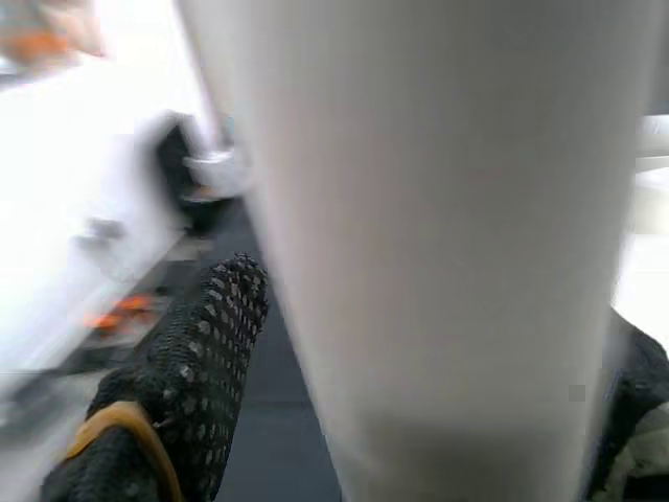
How far back from the lens is the point at (x=458, y=153)? In mm, please.
43 mm.
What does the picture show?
A large, blurry pale object fills the middle of the view between dark, textured gripper fingers, one with a yellowish-orange band, with a blurred white and dark background behind.
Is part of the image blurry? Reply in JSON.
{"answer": "yes"}
how far away is the point at (x=369, y=438) from the camera in this shot
In mm, please.
About 61 mm from the camera.
Give me the range from the camera to the point seen at (x=439, y=241). In mm, please.
It's 47 mm away.
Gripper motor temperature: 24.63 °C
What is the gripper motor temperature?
24.63 °C
Is the point at (x=512, y=111) nearer than 68 mm to the camera or not?
Yes.
